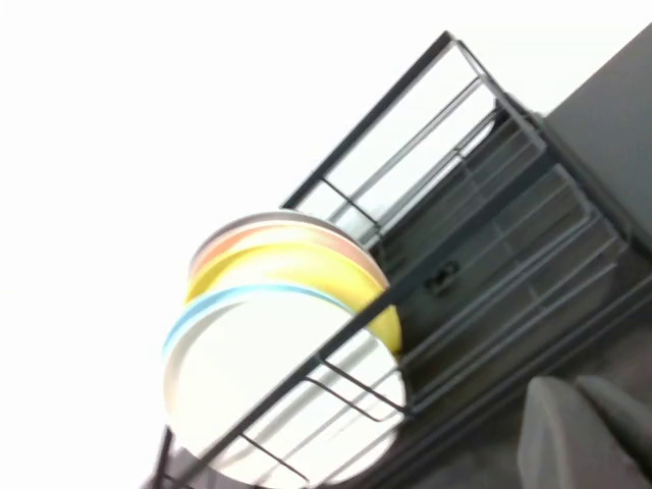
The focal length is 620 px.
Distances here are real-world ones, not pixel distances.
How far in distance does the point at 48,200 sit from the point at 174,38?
23.6 centimetres

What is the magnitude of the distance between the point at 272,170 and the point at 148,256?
18.5 centimetres

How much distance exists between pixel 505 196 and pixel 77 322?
0.60 meters

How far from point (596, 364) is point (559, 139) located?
24.1 centimetres

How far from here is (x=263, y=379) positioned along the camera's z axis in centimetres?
49.1

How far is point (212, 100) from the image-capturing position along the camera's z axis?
0.64 metres

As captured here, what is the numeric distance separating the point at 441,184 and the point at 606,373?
12.92 inches

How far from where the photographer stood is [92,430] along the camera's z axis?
0.88 m

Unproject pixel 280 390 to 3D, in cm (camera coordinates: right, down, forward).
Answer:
(-3.1, 9.5, 44.2)

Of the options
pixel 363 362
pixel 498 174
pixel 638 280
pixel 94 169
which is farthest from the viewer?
pixel 94 169

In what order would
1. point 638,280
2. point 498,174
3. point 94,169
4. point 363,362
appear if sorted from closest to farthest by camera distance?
point 638,280
point 363,362
point 498,174
point 94,169

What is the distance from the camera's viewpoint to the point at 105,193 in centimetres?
69.0

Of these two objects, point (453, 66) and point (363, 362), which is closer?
point (363, 362)

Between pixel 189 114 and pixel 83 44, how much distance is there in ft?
0.39

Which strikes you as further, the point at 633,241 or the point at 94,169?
the point at 94,169

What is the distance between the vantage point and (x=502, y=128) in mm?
641

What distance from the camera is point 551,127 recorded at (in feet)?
1.89

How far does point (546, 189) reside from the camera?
1.719ft

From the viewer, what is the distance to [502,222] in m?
0.55

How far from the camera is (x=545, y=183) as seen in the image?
53.0cm

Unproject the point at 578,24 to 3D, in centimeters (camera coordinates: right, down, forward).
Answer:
(25.2, -23.1, 61.6)

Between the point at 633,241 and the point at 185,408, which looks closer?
the point at 633,241

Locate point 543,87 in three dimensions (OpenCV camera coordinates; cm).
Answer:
(22.8, -17.8, 64.7)
